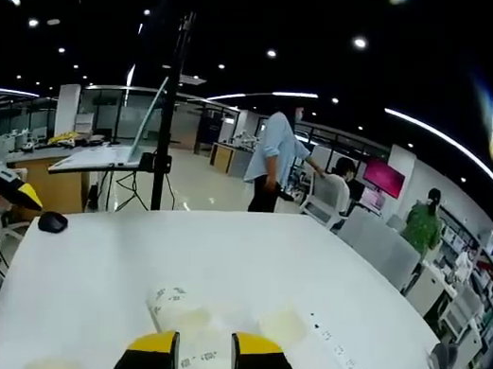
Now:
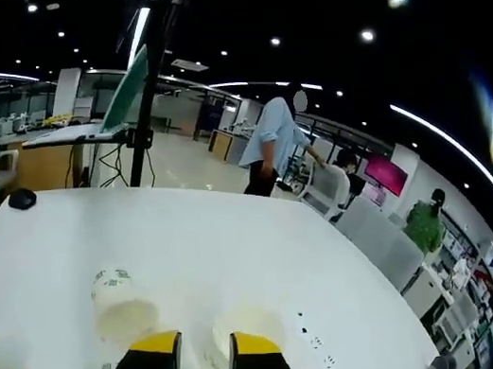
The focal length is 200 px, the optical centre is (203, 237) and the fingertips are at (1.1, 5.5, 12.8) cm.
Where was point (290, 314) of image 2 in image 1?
[304, 315]
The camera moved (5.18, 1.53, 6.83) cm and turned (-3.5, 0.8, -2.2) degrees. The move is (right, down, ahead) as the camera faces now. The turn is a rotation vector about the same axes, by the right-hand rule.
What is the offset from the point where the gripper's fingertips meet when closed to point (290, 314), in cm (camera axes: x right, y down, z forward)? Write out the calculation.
In image 1: (304, 315)
Lens distortion: too large to triangulate
Depth ≈ 30.2 cm
Right of the camera ≈ 14.8 cm
Down from the camera ≈ 13.2 cm
Offset = (right, down, depth) − fingertips = (14.8, 13.2, 30.2) − (1.1, 5.5, 12.8) = (13.7, 7.7, 17.4) cm
If I closed now, would that point be between the fingertips? no
